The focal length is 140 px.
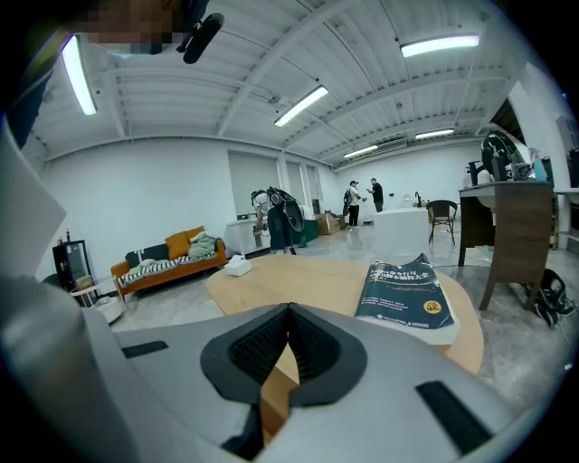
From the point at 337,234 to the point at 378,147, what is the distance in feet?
10.879

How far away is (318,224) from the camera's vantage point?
4.169 m

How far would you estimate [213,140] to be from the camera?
238.6cm

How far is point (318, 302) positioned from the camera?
1.091ft

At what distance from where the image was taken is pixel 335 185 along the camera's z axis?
5273mm

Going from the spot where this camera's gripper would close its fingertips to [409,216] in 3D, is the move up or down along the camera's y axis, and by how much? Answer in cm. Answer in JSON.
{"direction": "up", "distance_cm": 27.7}

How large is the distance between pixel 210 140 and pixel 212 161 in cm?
51.1

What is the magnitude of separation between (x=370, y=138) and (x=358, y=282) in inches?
183.58

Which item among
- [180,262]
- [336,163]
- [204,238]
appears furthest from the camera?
[336,163]

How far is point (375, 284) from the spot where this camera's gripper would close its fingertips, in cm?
26.9

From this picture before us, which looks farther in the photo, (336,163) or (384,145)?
(336,163)

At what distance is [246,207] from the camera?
3081 millimetres

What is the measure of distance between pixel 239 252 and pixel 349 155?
4479 millimetres

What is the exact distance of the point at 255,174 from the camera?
3231 mm

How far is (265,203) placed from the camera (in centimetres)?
194.0

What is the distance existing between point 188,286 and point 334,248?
2.486m

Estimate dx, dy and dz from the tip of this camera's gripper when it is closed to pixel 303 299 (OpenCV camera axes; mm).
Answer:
(44, 129, 250)

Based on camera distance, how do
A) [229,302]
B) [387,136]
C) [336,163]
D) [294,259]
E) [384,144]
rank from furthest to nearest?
1. [336,163]
2. [384,144]
3. [387,136]
4. [294,259]
5. [229,302]

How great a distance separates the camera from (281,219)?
6.343 feet

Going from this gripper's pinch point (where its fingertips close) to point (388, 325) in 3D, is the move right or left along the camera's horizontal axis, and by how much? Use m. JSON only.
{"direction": "right", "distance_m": 0.159}

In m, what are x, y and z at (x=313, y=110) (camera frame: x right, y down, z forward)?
(0.487, -2.585, 2.251)

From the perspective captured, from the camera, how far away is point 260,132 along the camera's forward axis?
273.8 cm

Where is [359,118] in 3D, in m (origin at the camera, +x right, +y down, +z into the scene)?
(1.694, -2.821, 2.521)

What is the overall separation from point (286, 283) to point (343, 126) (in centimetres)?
403.5

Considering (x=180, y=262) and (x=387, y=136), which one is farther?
(x=387, y=136)

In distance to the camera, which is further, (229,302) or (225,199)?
(225,199)

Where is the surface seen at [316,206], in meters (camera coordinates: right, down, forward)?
(0.936, -0.996, 4.799)
